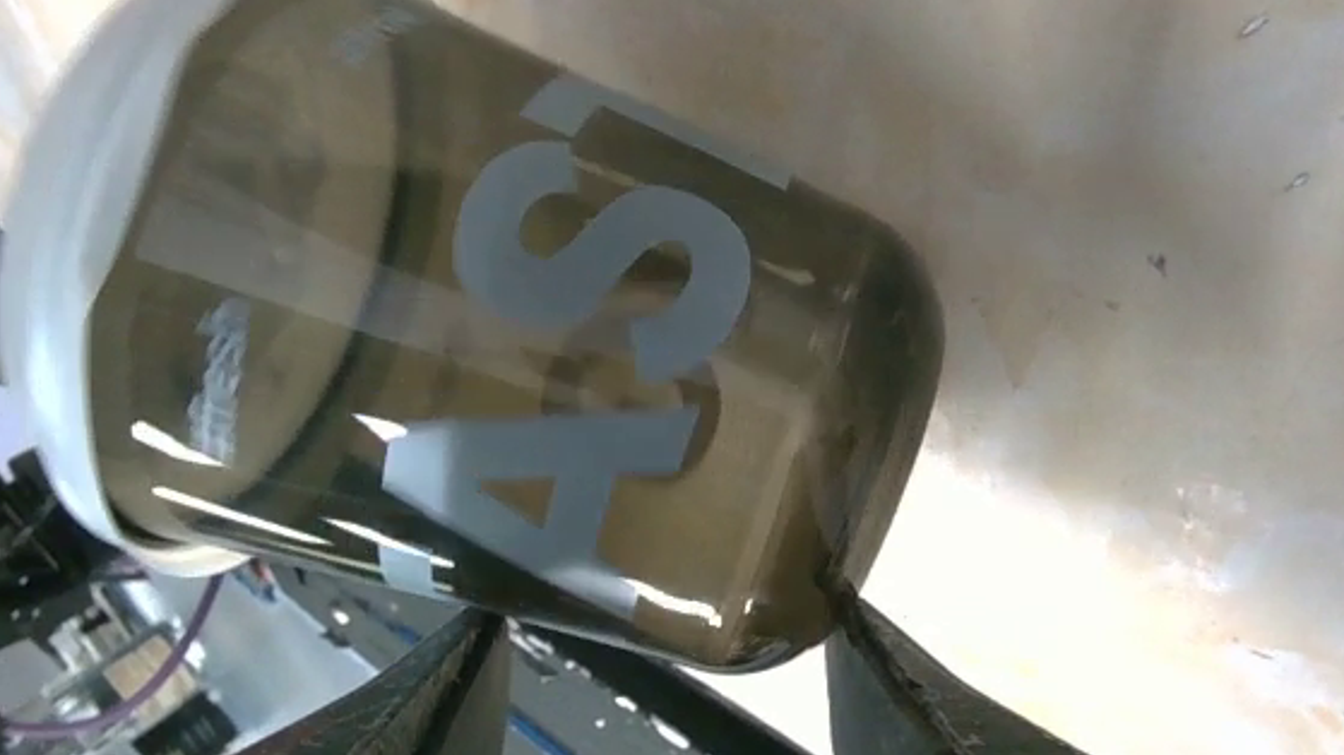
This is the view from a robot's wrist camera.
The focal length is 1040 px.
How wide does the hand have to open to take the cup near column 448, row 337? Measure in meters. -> 0.066 m.
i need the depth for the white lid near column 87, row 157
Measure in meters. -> 0.105 m.
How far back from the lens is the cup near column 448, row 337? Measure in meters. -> 0.109 m.
